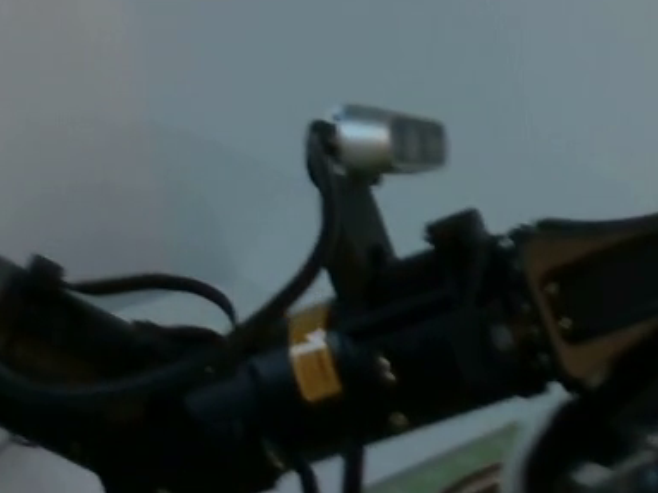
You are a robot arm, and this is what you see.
From the camera, how far is the spot at pixel (298, 347)? (in m) 0.355 meters
how far away is the spot at pixel (339, 298) from the camera in this shot
(in m) 0.352 meters
Tell me whether the spot at pixel (650, 86) is closer to the camera than the spot at pixel (574, 273). (Y/N) N
what depth is the spot at pixel (624, 182) at
(in m) 0.700 meters
How far apart are the spot at pixel (559, 188) and the spot at pixel (488, 356) in real space, point to point? (in m) 0.431 meters
closer one? the spot at pixel (559, 188) / the spot at pixel (488, 356) The spot at pixel (488, 356)
How far does the spot at pixel (574, 273) sit from the spot at pixel (339, 298)? (in m) 0.080 meters
Please give distance of the spot at pixel (624, 182) from the spot at pixel (650, 86). (in m) 0.071 meters
